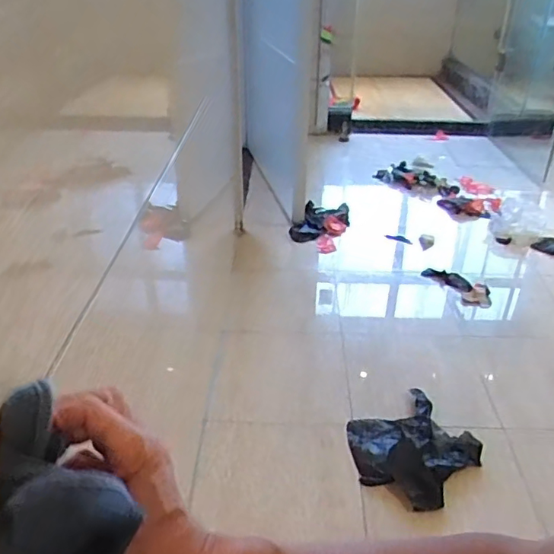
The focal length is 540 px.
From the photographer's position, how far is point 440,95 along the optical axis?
2.568 m

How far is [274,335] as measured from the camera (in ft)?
4.305

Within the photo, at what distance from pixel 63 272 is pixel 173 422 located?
1402 millimetres

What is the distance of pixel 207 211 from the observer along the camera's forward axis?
1816 mm

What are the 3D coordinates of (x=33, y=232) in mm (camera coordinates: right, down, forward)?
(-947, -173, 2105)

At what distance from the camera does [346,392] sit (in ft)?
3.760

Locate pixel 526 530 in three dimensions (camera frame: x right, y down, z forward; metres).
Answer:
(0.408, 0.415, 0.886)

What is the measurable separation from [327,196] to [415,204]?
1.085 feet

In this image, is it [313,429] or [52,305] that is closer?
[313,429]

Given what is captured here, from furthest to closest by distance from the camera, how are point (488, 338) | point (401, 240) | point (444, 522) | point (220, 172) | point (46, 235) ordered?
point (46, 235)
point (220, 172)
point (401, 240)
point (488, 338)
point (444, 522)

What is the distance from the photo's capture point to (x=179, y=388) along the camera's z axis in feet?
3.779

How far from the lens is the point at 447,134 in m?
2.372

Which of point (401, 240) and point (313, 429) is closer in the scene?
point (313, 429)

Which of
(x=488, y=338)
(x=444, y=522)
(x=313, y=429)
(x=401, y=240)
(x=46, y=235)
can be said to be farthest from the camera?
(x=46, y=235)

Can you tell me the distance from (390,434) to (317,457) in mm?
146

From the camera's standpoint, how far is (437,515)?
0.898m

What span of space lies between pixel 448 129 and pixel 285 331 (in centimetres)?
150.4

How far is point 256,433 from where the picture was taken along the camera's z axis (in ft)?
3.478

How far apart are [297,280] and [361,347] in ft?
1.254

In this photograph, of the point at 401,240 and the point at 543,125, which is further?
the point at 543,125

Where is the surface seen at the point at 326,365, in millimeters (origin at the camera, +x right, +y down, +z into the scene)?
(112, 198, 1213)

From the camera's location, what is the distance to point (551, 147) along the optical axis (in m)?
1.925

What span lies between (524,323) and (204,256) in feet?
3.215
